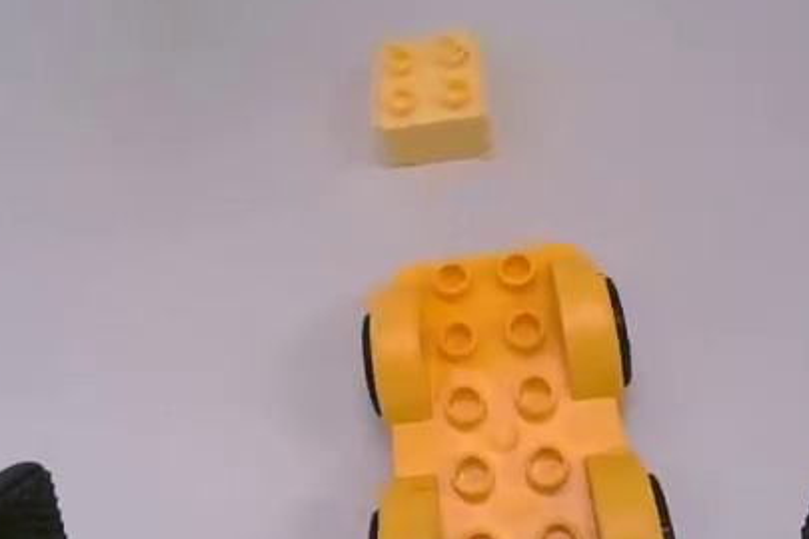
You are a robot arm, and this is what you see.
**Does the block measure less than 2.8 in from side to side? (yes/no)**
yes

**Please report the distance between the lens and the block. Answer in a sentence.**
The distance from the camera to the block comes out to 9.0 in.

